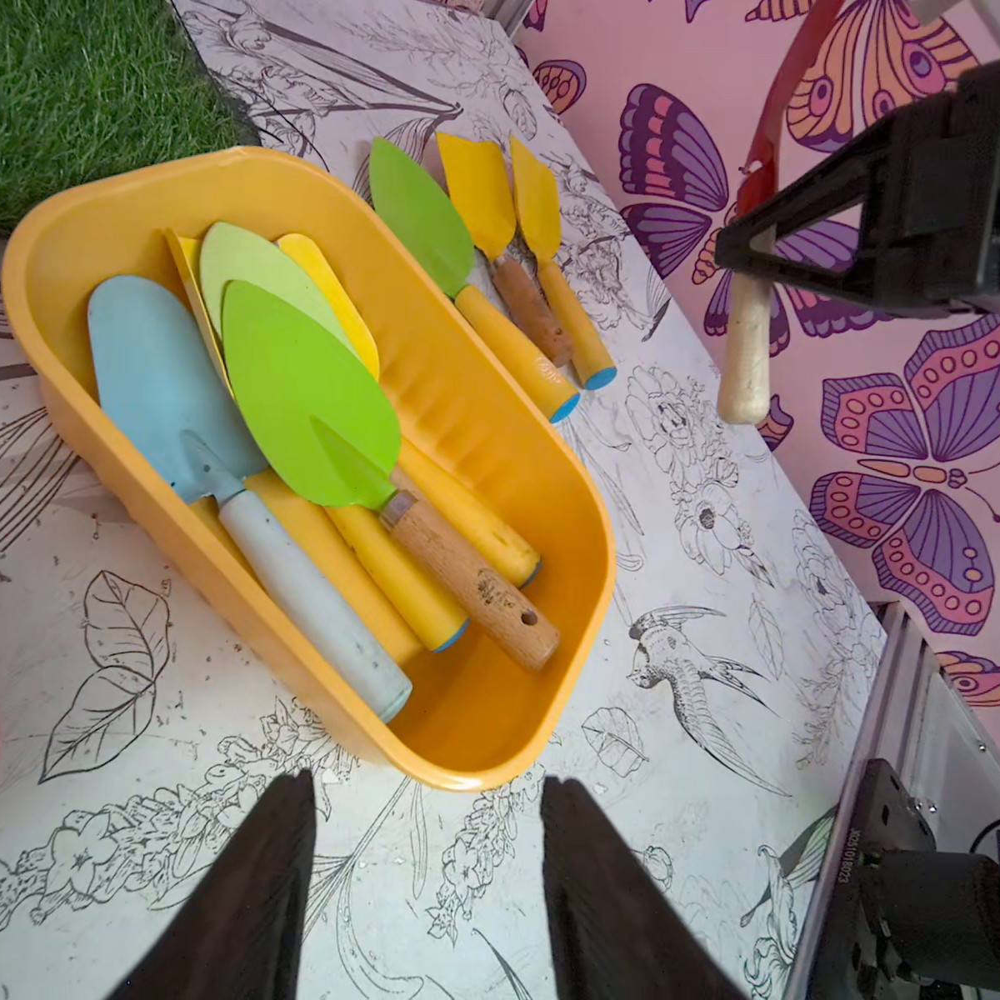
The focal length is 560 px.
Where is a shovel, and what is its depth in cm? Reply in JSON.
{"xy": [161, 393], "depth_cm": 21.9}
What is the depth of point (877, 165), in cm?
20.2
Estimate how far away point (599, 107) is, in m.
0.577
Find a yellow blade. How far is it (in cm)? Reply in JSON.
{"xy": [472, 161], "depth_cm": 41.8}
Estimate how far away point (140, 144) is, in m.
0.260
